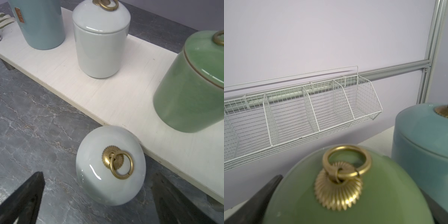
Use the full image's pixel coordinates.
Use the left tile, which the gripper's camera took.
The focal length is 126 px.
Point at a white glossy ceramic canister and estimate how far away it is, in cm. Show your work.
Pixel: (91, 185)
Endpoints: (75, 165), (146, 165)
Size in pixels = 146 - 75 = 71 px
Physical size: about 7.3 cm
Distance = focal length * physical size / size in pixels = 126 * 7.3 / 71 = 13.0 cm
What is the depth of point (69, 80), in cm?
20.9
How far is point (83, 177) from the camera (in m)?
0.12
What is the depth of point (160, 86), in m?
0.17
